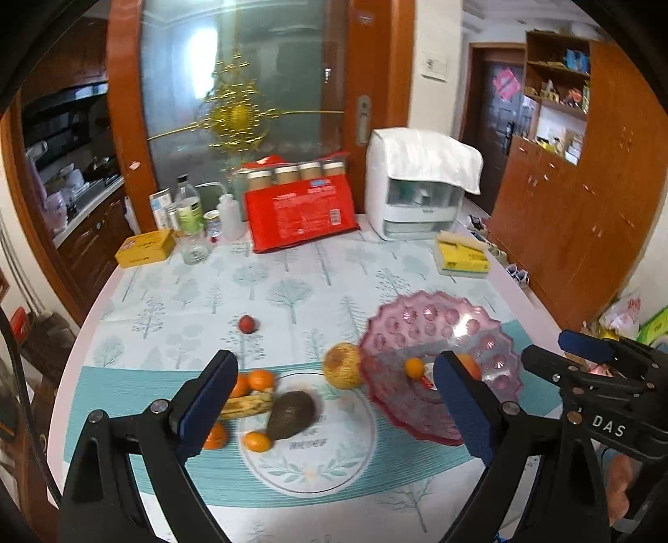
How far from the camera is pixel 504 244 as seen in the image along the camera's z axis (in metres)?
1.952

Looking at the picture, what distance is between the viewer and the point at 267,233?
602 mm

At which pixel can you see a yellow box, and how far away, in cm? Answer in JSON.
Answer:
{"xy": [144, 247], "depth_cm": 58.1}

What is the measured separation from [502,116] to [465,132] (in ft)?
1.964

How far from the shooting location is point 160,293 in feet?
1.689

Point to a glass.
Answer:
(193,247)

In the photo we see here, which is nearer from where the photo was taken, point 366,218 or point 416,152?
point 416,152

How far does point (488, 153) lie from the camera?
2.392 metres

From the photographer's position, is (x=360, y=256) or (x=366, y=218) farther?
(x=366, y=218)

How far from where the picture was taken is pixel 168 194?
650mm

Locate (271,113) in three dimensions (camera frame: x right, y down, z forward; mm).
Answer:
(-173, -478, 595)

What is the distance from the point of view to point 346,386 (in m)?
0.352

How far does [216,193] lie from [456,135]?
317.6 cm

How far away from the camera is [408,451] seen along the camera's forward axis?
29.9 centimetres

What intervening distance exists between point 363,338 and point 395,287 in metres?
0.221

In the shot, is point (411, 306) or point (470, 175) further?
point (470, 175)

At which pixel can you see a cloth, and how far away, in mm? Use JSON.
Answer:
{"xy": [426, 157], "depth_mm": 529}

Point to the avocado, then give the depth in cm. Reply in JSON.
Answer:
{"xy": [290, 414], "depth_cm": 30.0}

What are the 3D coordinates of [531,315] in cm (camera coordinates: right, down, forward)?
(48.9, 8.1, 48.9)

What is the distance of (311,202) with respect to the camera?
0.616 meters

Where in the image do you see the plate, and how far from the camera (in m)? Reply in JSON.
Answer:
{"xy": [439, 322], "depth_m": 0.441}

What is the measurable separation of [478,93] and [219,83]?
10.489 ft
